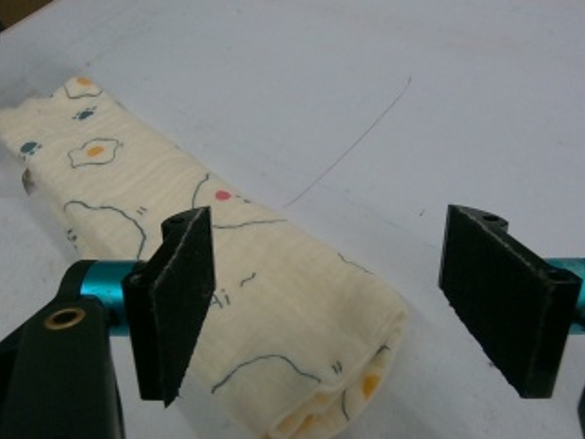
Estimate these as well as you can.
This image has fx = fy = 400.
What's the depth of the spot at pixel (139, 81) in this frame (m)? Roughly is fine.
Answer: 0.32 metres.
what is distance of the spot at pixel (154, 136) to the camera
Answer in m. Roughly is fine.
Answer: 0.24 metres.
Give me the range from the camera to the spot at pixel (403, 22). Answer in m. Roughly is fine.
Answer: 0.28 metres.
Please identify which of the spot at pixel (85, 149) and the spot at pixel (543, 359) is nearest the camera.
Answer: The spot at pixel (543, 359).
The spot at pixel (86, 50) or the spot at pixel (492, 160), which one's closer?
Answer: The spot at pixel (492, 160).
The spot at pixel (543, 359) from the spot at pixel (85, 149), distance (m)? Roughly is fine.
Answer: 0.24 metres.
